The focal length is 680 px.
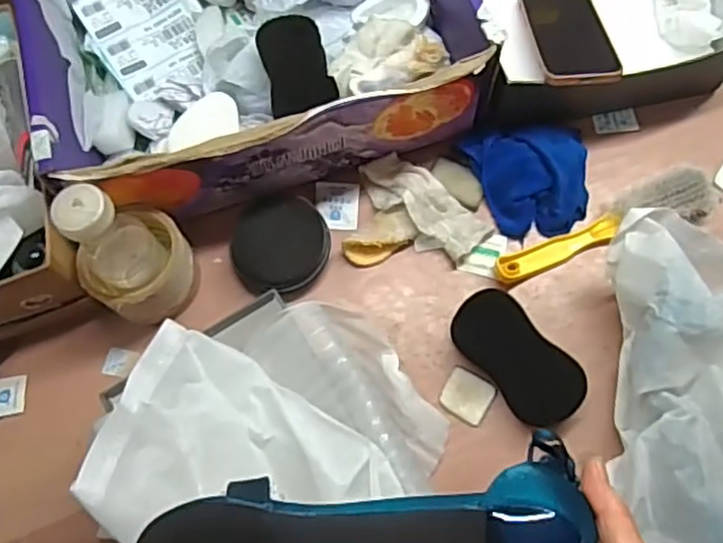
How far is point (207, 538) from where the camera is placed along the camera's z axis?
36.4 centimetres

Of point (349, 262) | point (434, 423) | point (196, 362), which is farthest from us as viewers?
point (349, 262)

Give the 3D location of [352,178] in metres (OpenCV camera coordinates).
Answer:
(-0.009, -0.097, 0.692)

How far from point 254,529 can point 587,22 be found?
567 mm

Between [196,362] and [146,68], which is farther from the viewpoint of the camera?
[146,68]

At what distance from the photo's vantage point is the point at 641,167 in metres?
0.690

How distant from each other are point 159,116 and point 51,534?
0.381 metres

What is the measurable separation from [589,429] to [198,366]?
1.091 ft

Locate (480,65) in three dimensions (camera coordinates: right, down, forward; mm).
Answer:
(104, -180, 577)

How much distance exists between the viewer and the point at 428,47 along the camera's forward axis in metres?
0.623

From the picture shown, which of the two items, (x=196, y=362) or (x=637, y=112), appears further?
(x=637, y=112)

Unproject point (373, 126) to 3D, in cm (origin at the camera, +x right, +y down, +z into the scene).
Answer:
(1.1, -13.5, 62.1)

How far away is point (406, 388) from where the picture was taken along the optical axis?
0.604 metres

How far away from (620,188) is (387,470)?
369mm

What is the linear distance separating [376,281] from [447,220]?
9.1 centimetres

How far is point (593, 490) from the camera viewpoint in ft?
1.225

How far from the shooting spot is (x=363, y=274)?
0.668 metres

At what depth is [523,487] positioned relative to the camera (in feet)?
1.191

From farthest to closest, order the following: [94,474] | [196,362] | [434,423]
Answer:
[434,423] → [196,362] → [94,474]

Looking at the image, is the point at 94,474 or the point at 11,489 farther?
the point at 11,489

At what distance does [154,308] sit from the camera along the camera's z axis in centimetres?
61.3

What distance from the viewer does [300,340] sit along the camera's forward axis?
0.561 metres

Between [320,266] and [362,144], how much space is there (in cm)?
12.2
